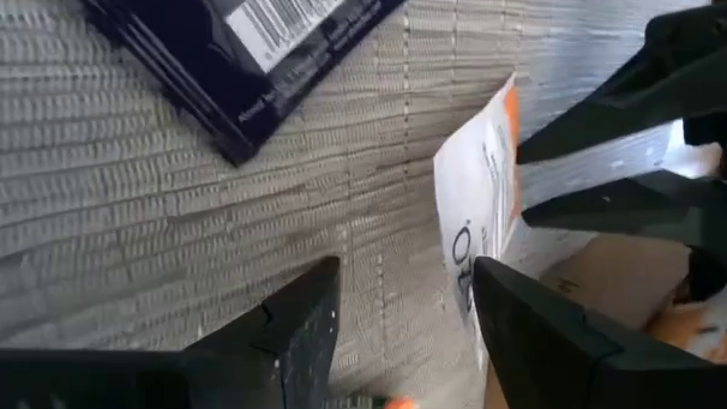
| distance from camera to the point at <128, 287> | 74 mm |
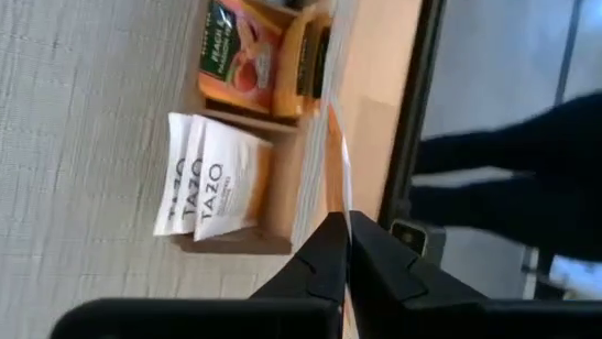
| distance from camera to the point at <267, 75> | 241 mm |
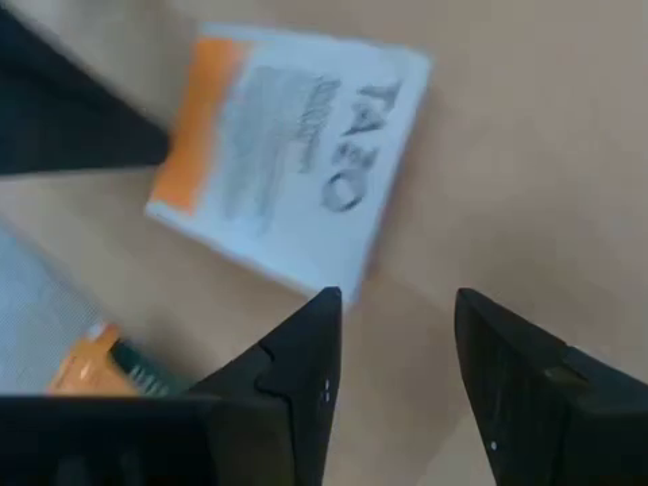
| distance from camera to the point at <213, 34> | 143 mm |
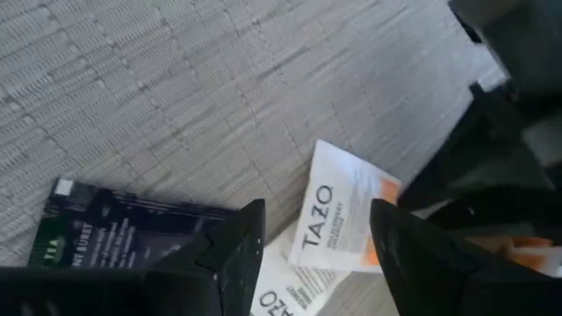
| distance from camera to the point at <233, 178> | 131 mm |
